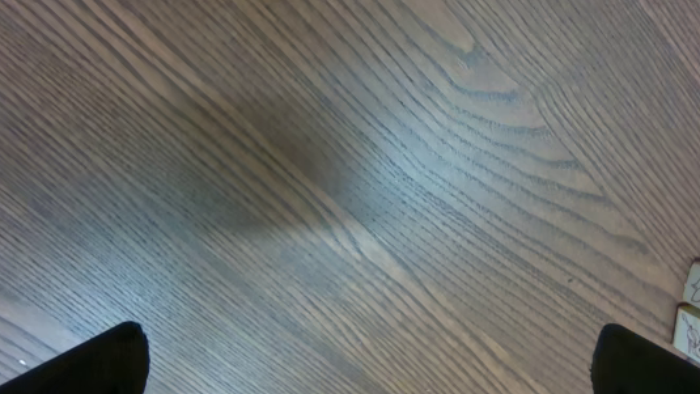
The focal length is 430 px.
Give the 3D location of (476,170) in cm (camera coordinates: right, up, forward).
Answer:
(7.8, 1.6, 25.7)

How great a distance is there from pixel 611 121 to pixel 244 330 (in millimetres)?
264

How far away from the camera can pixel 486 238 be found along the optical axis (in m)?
0.267

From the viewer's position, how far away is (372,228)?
10.14 inches

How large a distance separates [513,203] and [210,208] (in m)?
0.184

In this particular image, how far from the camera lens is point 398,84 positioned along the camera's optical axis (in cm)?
24.2

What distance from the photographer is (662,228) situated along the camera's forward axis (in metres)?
0.280

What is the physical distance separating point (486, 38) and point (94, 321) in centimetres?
28.0

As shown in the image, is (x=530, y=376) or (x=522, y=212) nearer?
(x=522, y=212)

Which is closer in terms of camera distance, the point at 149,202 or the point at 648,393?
the point at 648,393

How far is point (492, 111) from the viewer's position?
0.251m

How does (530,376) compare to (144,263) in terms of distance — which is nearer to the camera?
(144,263)

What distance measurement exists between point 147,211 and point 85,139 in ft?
0.160

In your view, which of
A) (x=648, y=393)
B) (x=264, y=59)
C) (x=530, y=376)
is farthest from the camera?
(x=530, y=376)

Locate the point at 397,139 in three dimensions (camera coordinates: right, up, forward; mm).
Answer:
(28, 34, 248)

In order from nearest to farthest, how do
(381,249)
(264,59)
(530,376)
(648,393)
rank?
(648,393), (264,59), (381,249), (530,376)

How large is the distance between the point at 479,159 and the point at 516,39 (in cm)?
7.2

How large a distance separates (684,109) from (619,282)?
0.121 metres

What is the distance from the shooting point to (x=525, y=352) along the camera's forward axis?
288 mm

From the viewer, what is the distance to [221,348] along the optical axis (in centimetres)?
26.3

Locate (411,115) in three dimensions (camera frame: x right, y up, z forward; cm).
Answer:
(3.6, 4.7, 24.6)

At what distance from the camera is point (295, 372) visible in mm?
271

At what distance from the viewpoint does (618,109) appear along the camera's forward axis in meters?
0.260
